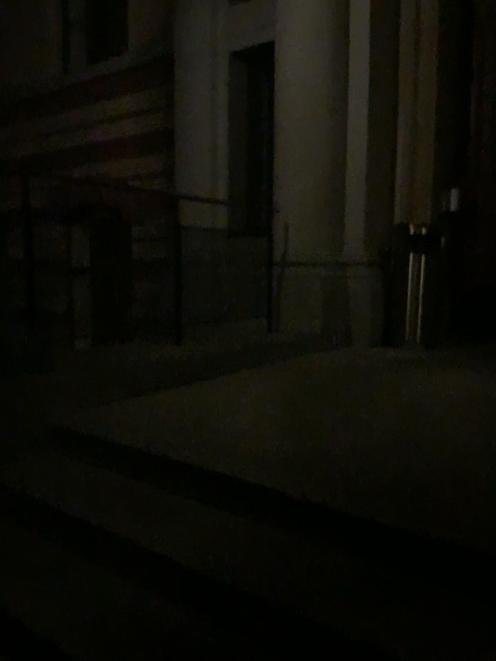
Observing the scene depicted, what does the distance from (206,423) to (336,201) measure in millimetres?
2985

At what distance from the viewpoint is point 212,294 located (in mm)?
4105

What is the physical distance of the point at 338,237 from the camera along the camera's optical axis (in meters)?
4.87

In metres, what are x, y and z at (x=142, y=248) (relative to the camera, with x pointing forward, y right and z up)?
(3.51, -0.66, 0.47)

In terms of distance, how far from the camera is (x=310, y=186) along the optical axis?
472 centimetres

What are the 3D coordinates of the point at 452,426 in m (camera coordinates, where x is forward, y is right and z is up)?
(2.43, 0.90, -0.45)

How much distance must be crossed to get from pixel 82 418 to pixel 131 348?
76 cm

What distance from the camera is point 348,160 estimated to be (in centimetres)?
477

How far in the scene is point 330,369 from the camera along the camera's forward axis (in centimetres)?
364

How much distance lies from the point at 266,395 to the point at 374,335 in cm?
197

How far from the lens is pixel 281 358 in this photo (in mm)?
3895

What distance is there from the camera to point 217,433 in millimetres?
2287

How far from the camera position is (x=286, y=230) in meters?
4.72

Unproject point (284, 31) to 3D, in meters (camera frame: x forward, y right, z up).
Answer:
(4.53, 0.30, 2.38)

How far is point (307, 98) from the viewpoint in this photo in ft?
15.1
